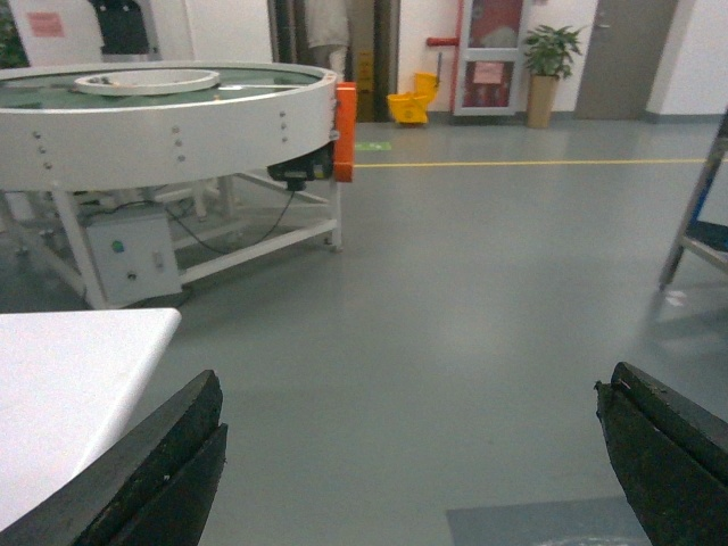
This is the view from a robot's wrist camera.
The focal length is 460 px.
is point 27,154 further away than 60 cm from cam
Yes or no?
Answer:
yes
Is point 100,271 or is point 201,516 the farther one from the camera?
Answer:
point 100,271
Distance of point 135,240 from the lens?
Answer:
158.6 cm
